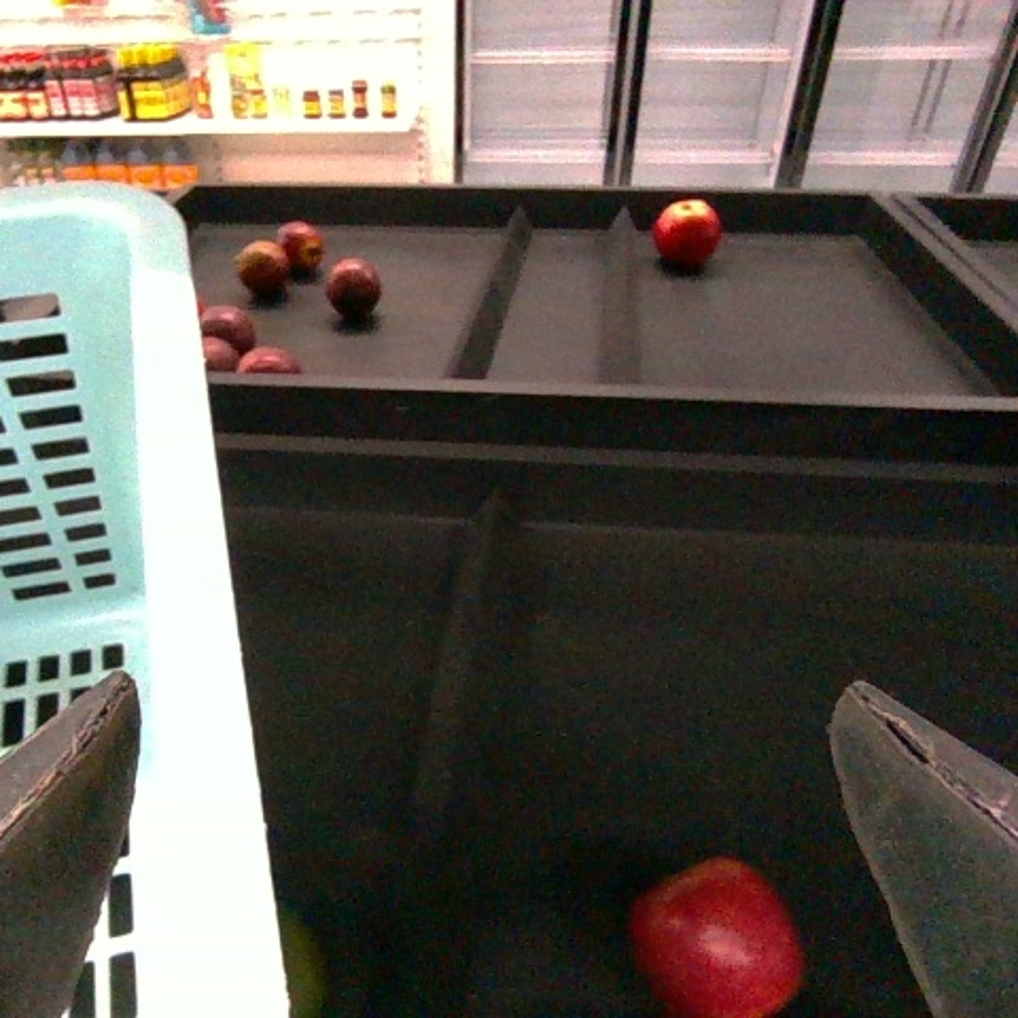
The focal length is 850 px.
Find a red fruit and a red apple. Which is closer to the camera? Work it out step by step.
Red fruit: pixel (743, 959), depth ≈ 39.0 cm
Red apple: pixel (353, 285), depth ≈ 107.6 cm
Compare the depths: 39.0 < 107.6
Closer to the camera: red fruit
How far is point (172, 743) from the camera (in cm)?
14.4
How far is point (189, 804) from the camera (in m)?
0.136
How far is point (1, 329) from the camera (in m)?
0.279
